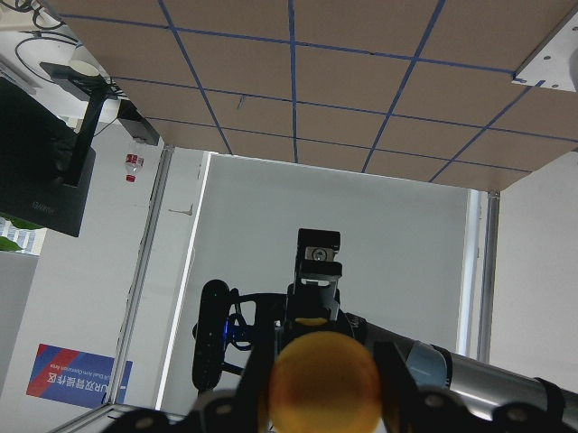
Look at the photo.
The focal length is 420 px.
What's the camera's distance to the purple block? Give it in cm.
This image doesn't seem to have a purple block in it.

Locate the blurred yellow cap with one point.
(x=324, y=387)

